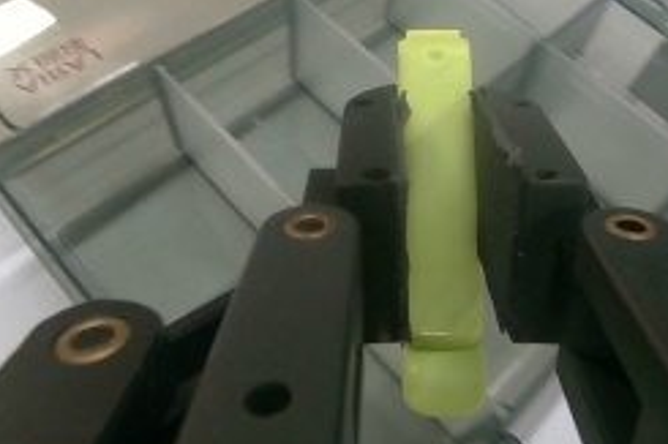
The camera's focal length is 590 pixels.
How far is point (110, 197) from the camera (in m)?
0.18
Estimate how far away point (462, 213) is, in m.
0.11
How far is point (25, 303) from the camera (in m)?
0.17
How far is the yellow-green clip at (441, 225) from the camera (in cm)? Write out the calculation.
True size ≈ 7.5 cm
Edge pixels: (438, 30), (445, 414)
Apparent size = √((445 − 438)² + (414 − 30)²) = 384 px
Depth = focal length × true size / apparent size = 590 × 7.5 / 384 = 11.5 cm
